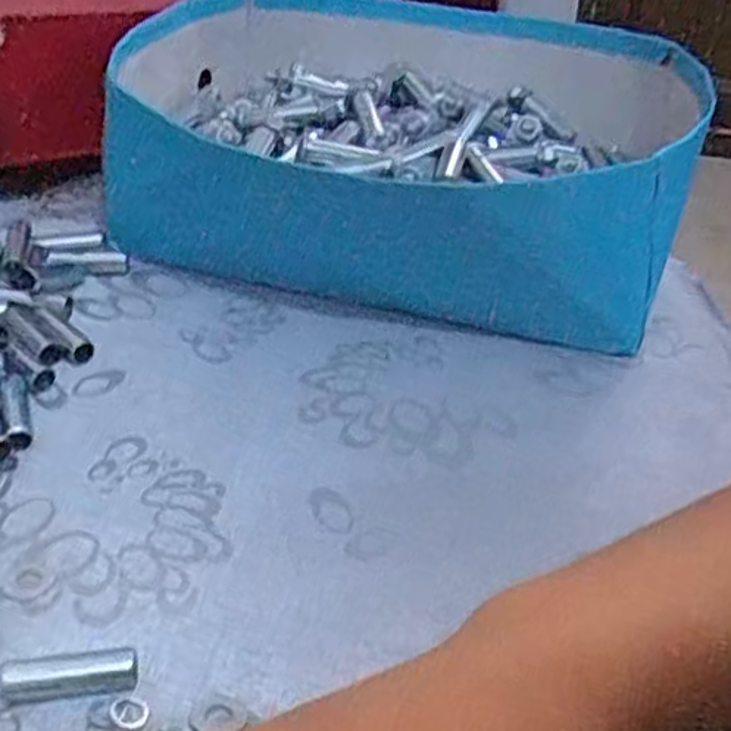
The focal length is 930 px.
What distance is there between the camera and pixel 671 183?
0.411 meters

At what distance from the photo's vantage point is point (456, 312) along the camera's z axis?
1.470 ft

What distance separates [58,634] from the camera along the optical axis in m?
0.299

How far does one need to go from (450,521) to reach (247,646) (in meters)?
0.090

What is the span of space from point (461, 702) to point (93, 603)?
0.533 ft

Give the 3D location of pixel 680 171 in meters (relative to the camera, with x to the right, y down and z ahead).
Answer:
(0.138, -0.085, 0.405)

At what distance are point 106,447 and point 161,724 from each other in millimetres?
129

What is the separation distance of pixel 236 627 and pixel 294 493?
64mm

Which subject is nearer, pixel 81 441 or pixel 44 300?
pixel 81 441

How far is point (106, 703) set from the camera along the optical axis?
0.916 ft

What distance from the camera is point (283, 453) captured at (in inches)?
14.71

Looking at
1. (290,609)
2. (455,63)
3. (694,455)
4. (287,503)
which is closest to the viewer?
(290,609)

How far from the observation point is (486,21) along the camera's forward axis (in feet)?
1.858

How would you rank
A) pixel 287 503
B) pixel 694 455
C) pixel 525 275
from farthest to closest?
1. pixel 525 275
2. pixel 694 455
3. pixel 287 503

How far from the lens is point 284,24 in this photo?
1.931ft

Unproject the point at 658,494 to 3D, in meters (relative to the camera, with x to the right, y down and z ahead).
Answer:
(0.116, 0.051, 0.367)

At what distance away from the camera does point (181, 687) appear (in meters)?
0.285

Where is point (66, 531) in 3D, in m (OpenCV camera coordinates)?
(-0.108, 0.060, 0.337)

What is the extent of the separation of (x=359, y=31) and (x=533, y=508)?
0.354 metres

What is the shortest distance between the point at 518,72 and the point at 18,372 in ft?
1.150

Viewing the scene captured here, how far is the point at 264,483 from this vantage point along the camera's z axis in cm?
36.1

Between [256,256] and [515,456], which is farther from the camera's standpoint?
[256,256]

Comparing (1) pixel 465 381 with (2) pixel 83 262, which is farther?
(2) pixel 83 262
